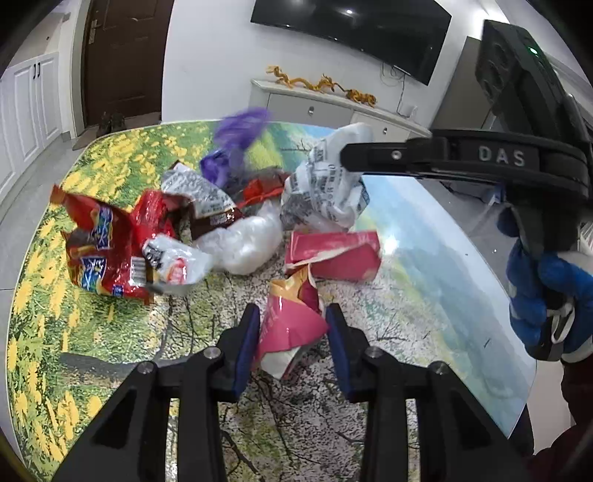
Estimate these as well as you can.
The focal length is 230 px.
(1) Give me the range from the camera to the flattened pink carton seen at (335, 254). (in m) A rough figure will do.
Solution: About 0.15 m from the camera.
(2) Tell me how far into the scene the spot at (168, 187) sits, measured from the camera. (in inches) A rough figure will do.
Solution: Roughly 6 in from the viewpoint.
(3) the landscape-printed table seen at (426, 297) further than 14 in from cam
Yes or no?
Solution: no
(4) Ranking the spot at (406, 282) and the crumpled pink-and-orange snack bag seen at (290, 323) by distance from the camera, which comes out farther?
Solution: The spot at (406, 282) is deeper.
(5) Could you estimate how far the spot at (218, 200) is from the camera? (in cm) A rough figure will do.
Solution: Roughly 16 cm from the viewpoint.
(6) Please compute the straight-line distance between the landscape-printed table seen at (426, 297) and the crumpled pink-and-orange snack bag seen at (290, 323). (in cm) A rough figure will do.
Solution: Roughly 15 cm.
